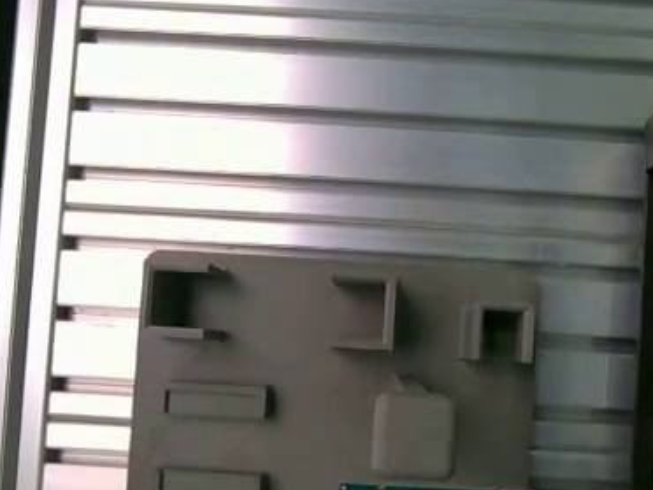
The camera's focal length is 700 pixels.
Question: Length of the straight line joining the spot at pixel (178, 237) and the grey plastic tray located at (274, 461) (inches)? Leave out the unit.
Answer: 5.3

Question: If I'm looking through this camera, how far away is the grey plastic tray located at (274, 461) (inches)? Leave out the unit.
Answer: 14.7

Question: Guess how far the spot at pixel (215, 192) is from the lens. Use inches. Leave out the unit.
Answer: 16.0

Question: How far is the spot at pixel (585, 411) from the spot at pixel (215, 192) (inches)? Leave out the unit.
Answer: 9.5

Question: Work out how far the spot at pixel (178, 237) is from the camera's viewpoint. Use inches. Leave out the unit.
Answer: 15.9

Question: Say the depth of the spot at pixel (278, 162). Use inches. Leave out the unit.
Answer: 15.9

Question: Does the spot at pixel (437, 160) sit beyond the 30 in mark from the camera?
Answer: no

